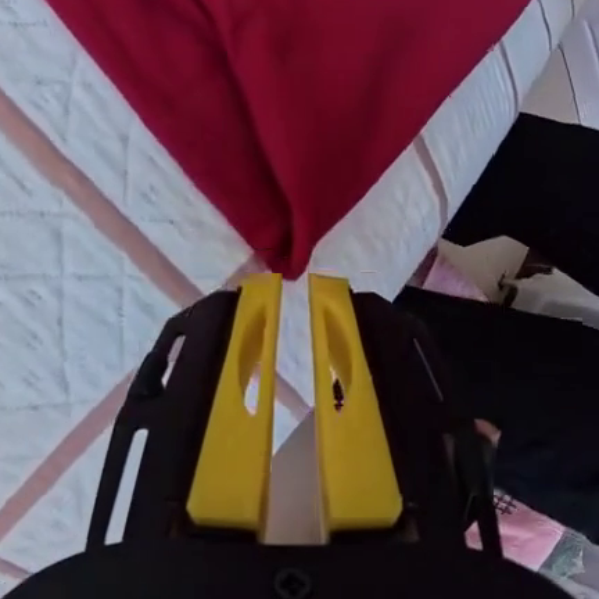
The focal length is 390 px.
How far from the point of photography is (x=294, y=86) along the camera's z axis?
0.643 ft

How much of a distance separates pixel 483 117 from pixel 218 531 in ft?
1.276

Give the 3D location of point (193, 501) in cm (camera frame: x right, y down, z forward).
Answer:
(-1.9, 3.7, 6.4)

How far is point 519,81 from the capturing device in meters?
0.360

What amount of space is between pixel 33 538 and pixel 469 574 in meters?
0.233

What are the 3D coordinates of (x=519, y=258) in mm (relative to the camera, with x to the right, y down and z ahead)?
(1052, -186, 1688)

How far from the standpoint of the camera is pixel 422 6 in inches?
9.52

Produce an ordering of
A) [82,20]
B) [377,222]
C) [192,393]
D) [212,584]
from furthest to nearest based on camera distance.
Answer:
[377,222] → [82,20] → [192,393] → [212,584]

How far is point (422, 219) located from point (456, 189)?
2.26 inches

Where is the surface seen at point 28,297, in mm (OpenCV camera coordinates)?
(-122, 0, 150)

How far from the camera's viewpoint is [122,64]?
0.149m

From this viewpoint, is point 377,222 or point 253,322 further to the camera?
point 377,222

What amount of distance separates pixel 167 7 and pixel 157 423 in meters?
0.188

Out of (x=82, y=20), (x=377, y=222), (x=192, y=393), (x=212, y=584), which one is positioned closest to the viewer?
(x=212, y=584)

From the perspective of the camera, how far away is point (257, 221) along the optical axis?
205 millimetres

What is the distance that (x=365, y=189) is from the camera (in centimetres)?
24.4

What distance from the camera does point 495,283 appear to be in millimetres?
1600

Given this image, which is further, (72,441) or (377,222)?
(377,222)

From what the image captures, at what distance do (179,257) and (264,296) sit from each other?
0.092 metres

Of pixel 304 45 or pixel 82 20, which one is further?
pixel 304 45

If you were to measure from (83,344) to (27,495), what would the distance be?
94 millimetres

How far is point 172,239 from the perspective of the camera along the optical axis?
0.184 metres

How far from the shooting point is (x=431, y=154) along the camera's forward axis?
28.5cm
